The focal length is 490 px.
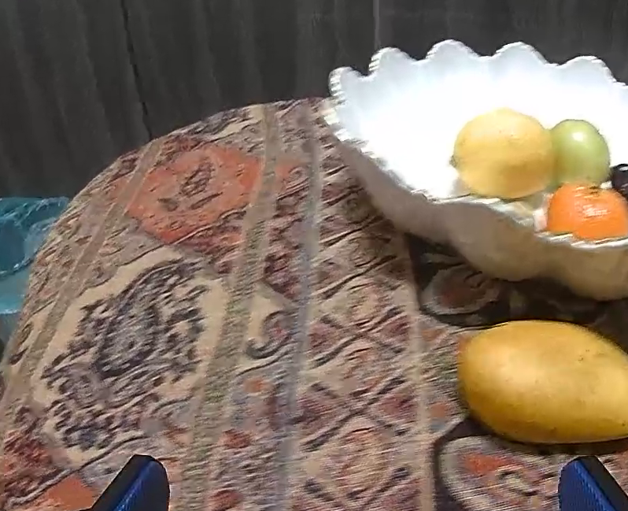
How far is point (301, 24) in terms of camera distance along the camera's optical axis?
69.1 centimetres

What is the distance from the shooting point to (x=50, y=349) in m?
0.214

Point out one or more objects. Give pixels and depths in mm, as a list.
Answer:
- mango [555,383]: 142 mm

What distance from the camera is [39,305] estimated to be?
9.57 inches

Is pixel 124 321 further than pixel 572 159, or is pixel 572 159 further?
pixel 572 159

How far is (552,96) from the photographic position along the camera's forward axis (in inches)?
13.75

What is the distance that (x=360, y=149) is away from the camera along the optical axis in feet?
0.678

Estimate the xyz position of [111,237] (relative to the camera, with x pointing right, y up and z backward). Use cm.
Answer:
(-12.9, 1.4, -29.0)

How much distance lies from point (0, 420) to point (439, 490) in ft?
0.634

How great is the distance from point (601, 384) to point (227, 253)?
0.195 m

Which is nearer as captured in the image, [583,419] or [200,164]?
[583,419]

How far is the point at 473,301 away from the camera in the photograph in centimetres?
22.0

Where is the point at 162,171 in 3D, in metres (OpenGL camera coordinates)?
(-0.117, 0.067, -0.359)

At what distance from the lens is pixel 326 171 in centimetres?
33.3

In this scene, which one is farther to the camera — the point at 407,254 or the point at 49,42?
the point at 49,42

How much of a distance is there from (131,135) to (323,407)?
2.503 ft

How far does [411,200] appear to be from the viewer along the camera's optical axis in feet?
0.658

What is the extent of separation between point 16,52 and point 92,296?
73.4cm
